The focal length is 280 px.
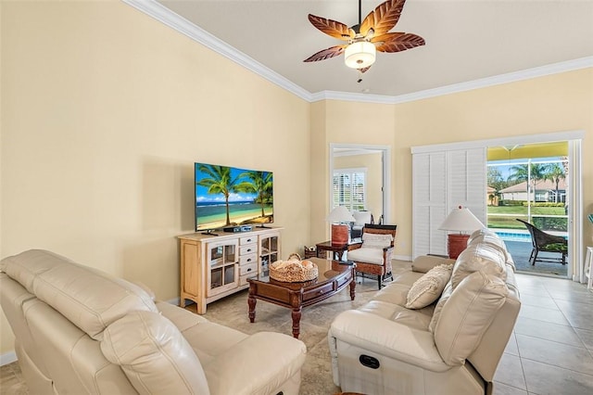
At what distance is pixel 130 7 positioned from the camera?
9.52 feet

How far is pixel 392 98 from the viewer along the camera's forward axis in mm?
5770

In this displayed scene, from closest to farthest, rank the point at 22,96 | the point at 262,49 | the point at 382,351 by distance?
1. the point at 382,351
2. the point at 22,96
3. the point at 262,49

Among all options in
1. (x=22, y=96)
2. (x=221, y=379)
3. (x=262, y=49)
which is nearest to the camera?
(x=221, y=379)

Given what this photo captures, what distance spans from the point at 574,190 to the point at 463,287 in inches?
180

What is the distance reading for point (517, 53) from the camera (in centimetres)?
406

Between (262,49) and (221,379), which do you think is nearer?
(221,379)

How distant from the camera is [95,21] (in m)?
2.65

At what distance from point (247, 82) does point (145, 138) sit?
1.92 metres

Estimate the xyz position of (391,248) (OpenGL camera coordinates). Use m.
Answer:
(1.37, -0.73, -4.10)

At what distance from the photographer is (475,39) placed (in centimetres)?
371

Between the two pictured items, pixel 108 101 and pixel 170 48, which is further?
pixel 170 48

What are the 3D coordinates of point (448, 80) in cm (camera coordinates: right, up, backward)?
(267, 205, -497)

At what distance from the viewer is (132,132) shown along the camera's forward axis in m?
2.92

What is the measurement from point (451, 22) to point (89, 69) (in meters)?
3.91

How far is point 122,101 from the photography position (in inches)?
112

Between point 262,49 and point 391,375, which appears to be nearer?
point 391,375

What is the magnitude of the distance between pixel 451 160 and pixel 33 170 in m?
5.81

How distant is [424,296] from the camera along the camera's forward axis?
2.10 m

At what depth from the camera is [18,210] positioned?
2.22 m

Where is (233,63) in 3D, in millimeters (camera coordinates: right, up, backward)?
(-896, 1917, -4070)

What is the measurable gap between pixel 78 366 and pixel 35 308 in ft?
1.37

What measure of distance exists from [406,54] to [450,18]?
2.79 feet
